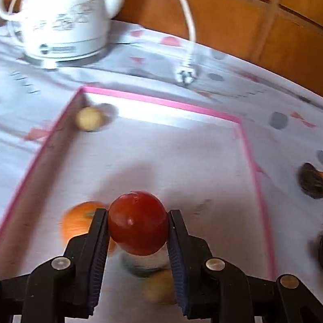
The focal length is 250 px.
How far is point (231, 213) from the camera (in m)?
0.207
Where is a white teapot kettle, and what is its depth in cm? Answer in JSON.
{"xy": [61, 5], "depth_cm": 29.6}
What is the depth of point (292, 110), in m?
0.381
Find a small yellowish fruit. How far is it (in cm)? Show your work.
Location: (89, 118)
Edge pixels: (78, 127), (101, 110)
Span in the image = sqrt((101 - 78)^2 + (127 - 110)^2) = 29 px
Physical span ≈ 2.9 cm
Depth = focal length * physical span / span in the image = 250 * 2.9 / 29 = 25.0 cm
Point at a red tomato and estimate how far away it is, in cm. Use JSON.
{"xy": [137, 222], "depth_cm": 10.4}
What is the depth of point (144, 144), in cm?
25.5
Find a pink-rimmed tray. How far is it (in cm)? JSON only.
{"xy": [158, 103], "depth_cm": 27.4}
